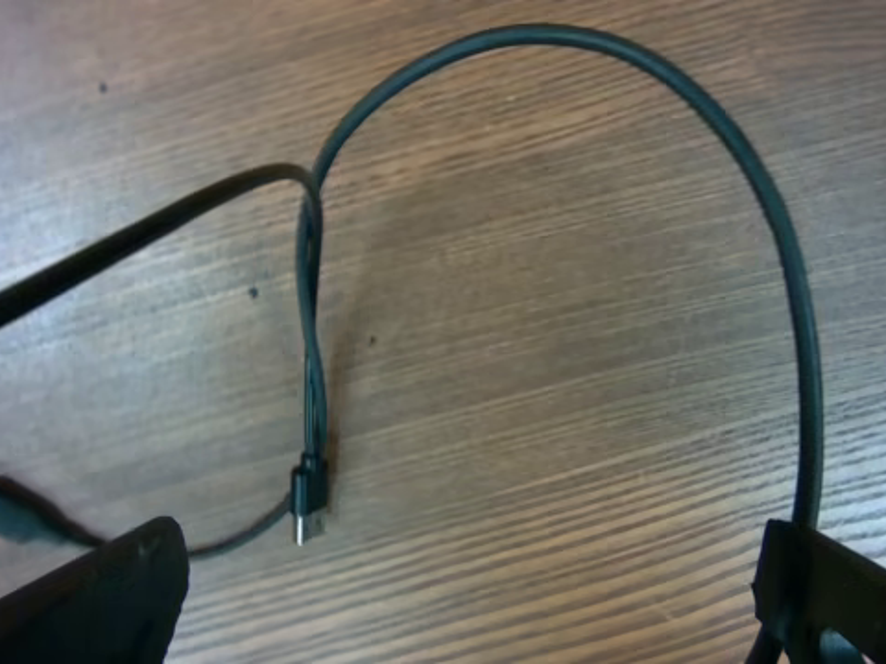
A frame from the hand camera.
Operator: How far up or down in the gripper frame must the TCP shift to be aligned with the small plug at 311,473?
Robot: 7.0 centimetres down
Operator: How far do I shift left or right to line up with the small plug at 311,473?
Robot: 6.5 centimetres left
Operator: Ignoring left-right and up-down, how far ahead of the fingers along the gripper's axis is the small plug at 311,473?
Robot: 10.8 centimetres
